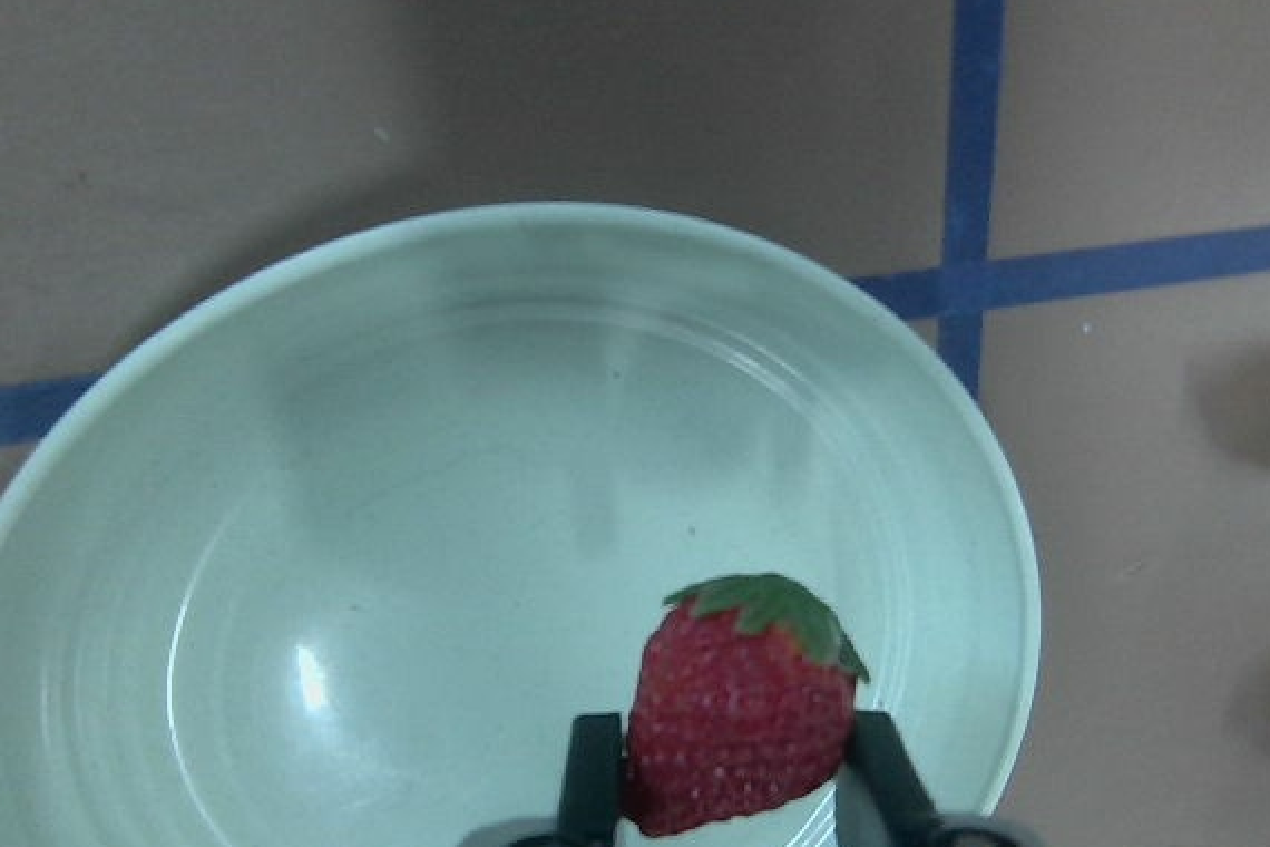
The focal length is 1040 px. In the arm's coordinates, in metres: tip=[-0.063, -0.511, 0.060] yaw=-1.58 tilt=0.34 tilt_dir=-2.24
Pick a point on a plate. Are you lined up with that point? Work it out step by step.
Plate: at (292, 611)
Where the gripper would land: (648, 609)
Offset right in the picture ≈ -0.066 m
Offset up in the picture ≈ 0.011 m
Picture right, in the arm's axes = (cos(yaw), sin(yaw)) = (cos(-1.58), sin(-1.58)) = (-0.009, -1.000)
Picture up, in the arm's axes = (-sin(yaw), cos(yaw)) = (1.000, -0.009)
Move = offset right × picture right + offset up × picture up = -0.066 × (-0.009, -1.000) + 0.011 × (1.000, -0.009) = (0.012, 0.066) m
Target = tip + move = (-0.063, -0.511) + (0.012, 0.066) = (-0.051, -0.445) m
Distance to move = √(0.012² + 0.066²) = 0.067 m
Lined up (within 0.02 m)? 0.067 ≥ 0.02, so no
